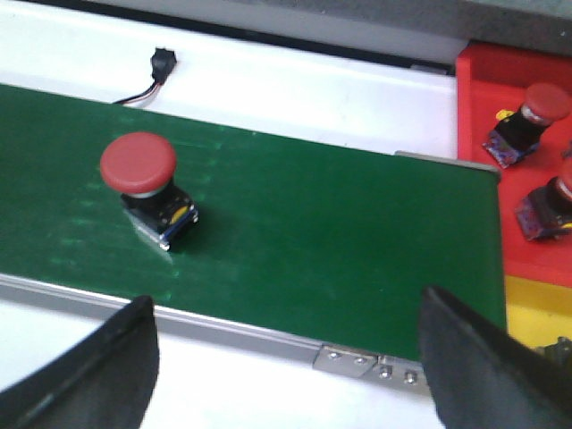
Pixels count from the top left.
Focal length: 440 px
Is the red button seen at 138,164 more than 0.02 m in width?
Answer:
yes
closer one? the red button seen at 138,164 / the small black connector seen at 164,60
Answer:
The red button is in front.
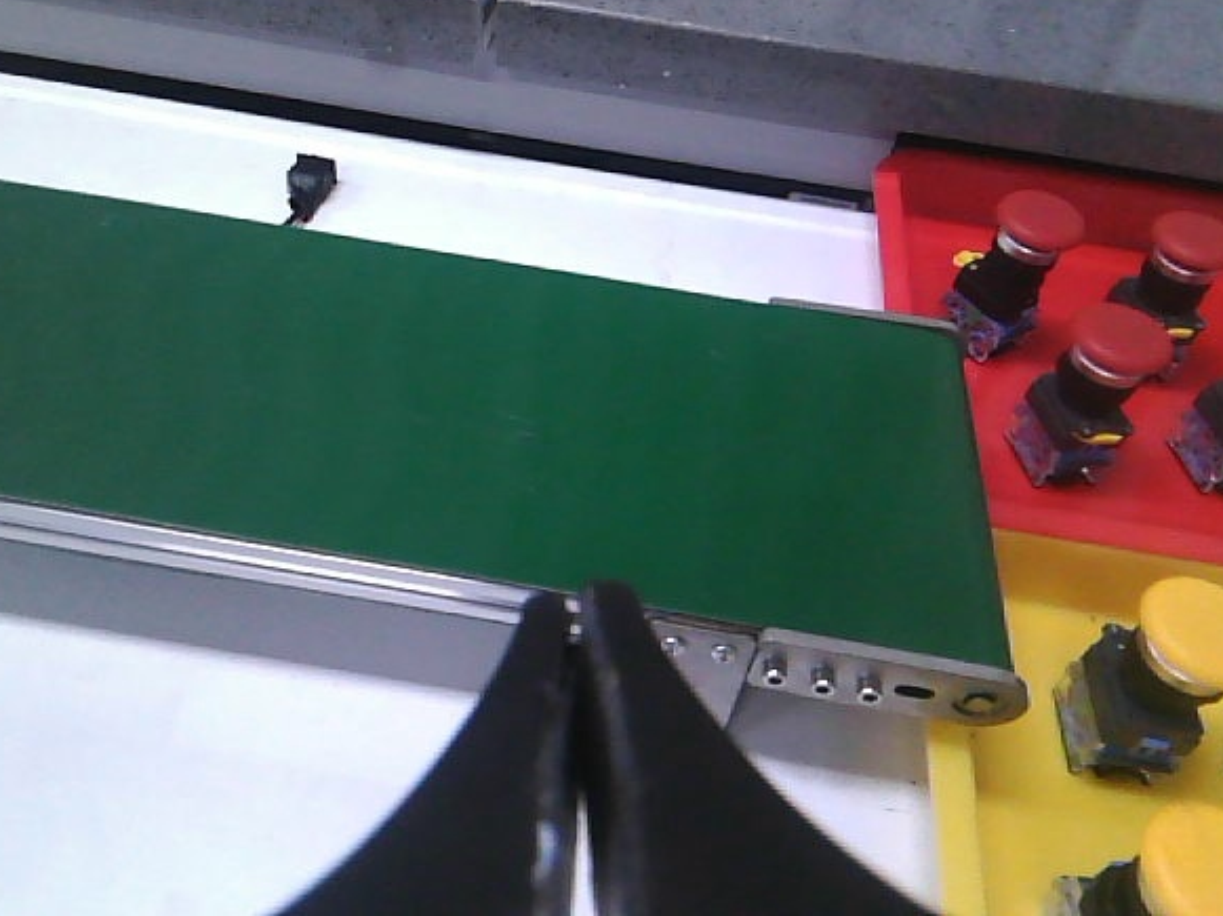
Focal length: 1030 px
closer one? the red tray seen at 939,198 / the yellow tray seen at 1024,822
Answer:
The yellow tray is in front.
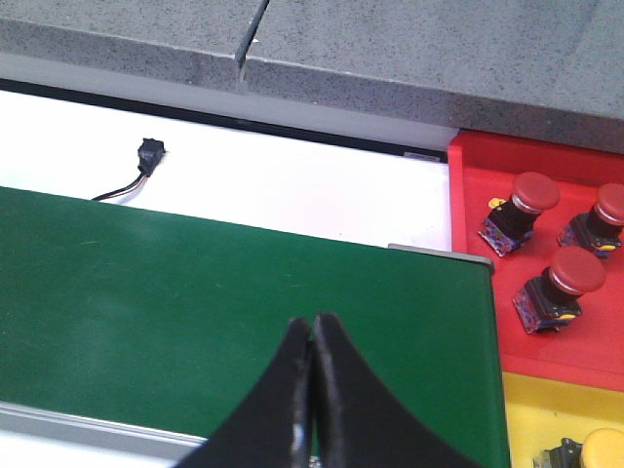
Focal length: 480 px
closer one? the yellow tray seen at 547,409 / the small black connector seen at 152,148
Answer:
The yellow tray is in front.
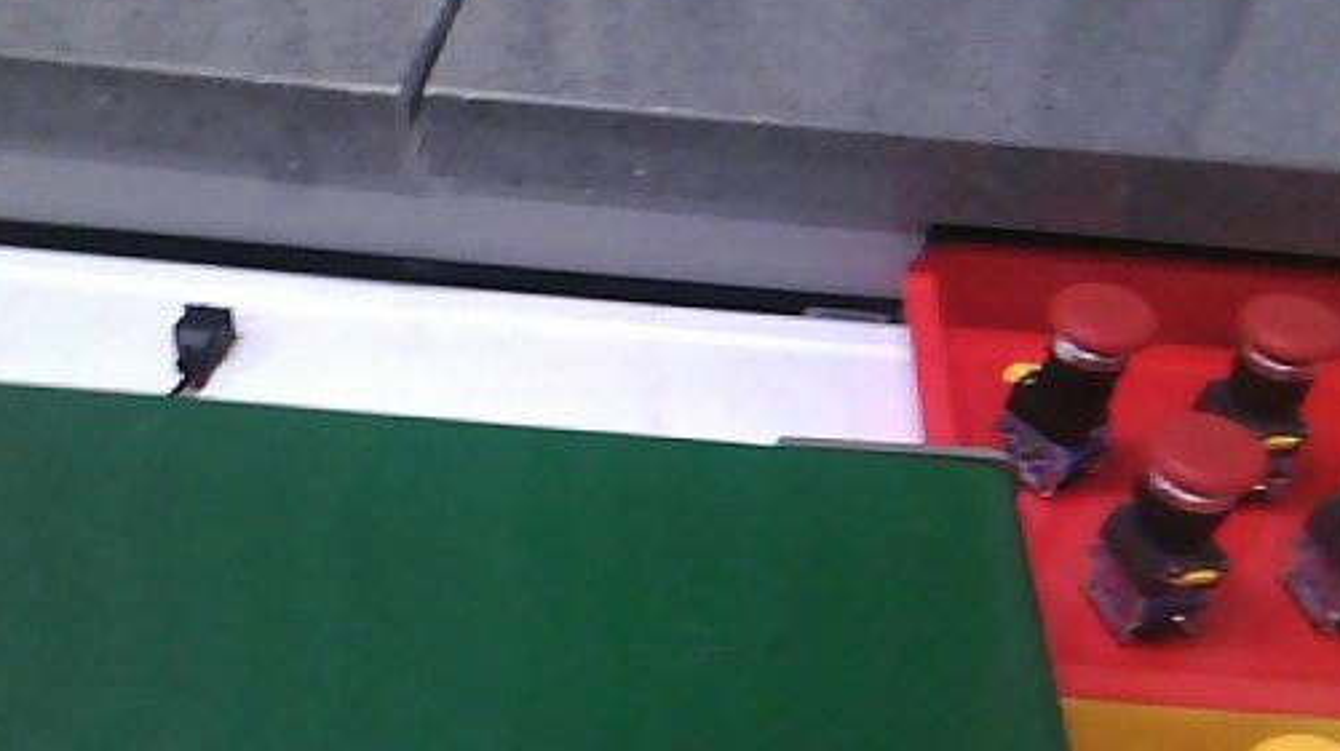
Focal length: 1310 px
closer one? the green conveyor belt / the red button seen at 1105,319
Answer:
The green conveyor belt is in front.
